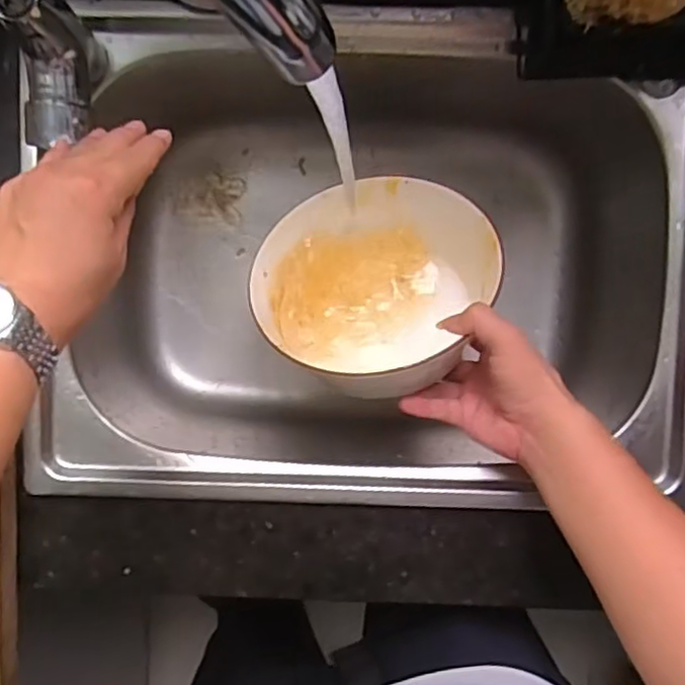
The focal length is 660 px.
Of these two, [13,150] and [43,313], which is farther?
[13,150]

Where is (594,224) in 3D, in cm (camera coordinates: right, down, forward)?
(24.1, -11.3, 65.0)

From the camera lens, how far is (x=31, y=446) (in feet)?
1.67

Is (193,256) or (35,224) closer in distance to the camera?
(35,224)

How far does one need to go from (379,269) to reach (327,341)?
87 mm

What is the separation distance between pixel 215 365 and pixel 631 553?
17.26 inches

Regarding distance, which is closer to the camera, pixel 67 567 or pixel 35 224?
pixel 35 224

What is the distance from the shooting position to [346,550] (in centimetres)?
53.0

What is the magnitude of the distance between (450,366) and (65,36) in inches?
14.63

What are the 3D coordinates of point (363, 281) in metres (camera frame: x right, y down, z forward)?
(0.019, -0.056, 0.617)

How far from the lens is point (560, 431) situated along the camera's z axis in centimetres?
44.8

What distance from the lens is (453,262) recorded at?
587mm

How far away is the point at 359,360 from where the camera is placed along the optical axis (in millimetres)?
587

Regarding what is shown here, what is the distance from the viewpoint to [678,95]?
20.21 inches

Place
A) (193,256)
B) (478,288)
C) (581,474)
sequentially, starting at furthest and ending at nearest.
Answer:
(193,256) → (478,288) → (581,474)

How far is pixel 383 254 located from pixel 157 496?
295 millimetres

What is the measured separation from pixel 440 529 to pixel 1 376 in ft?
1.16

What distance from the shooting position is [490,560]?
21.05 inches

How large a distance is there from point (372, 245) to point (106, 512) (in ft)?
1.08

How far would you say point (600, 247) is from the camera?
648 mm

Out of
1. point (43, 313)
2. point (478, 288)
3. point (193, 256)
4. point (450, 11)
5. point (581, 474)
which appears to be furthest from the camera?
point (193, 256)

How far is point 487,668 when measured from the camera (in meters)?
0.52

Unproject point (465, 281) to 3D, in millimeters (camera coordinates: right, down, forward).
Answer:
(107, -53, 587)
